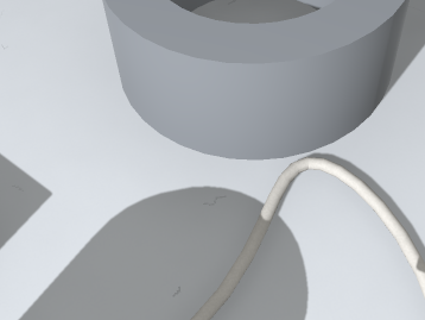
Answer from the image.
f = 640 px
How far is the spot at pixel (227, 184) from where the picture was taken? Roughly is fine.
About 23 cm from the camera.
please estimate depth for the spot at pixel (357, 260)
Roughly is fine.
The camera is 21 cm from the spot at pixel (357, 260).
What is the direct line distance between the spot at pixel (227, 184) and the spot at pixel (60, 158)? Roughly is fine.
My estimate is 6 cm.
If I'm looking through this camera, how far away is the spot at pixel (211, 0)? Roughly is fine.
29 cm.
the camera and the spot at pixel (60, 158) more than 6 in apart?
yes
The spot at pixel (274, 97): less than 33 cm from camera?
yes
